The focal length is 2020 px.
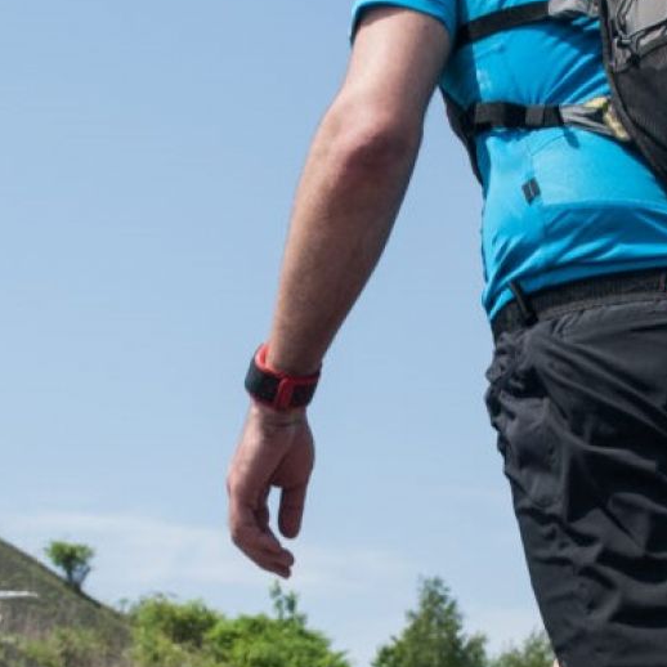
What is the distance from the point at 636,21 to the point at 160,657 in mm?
29320

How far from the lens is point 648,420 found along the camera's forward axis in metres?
2.52

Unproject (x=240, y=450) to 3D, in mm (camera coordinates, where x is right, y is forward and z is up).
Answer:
(-136, 2958, -170)

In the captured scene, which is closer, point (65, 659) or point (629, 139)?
point (629, 139)

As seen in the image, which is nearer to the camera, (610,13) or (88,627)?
(610,13)

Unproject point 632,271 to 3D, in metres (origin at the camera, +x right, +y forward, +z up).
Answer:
(0.39, 2.66, 0.08)

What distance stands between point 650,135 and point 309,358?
0.56 m

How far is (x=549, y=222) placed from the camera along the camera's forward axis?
8.97 feet

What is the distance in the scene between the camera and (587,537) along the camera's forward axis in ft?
8.24

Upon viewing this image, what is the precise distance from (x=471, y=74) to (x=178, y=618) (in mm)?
34839

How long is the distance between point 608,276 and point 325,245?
0.38 metres

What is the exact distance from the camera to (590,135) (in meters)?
2.76

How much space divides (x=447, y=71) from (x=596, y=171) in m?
0.36

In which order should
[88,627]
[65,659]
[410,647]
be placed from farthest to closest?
[410,647], [88,627], [65,659]

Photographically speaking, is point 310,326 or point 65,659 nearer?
point 310,326

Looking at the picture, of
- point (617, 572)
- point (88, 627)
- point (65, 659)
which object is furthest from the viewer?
point (88, 627)

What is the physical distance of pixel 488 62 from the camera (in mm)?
2893

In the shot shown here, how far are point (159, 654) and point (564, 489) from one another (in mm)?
29521

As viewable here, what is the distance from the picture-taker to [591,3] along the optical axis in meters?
2.83

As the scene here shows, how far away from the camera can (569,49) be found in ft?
9.30

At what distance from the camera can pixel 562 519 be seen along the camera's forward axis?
8.37ft

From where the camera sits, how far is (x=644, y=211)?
2689 mm

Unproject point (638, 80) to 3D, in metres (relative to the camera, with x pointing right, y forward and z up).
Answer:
(0.40, 2.72, 0.33)
